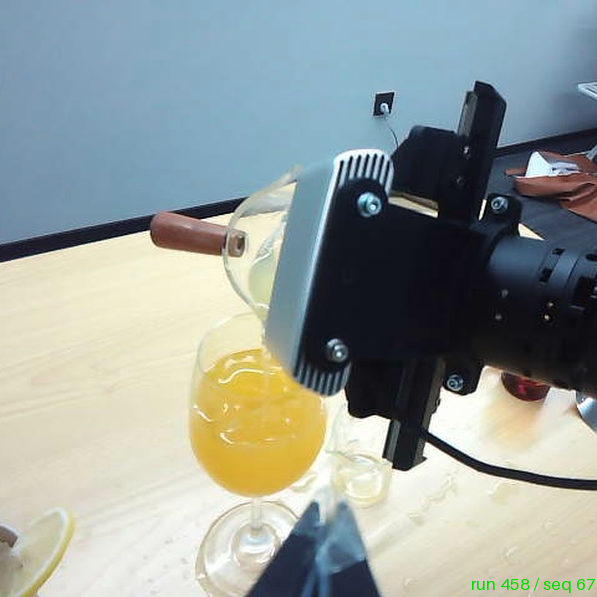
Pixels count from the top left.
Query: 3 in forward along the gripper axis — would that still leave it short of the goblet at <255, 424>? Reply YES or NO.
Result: YES
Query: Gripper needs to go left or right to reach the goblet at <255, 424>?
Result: left
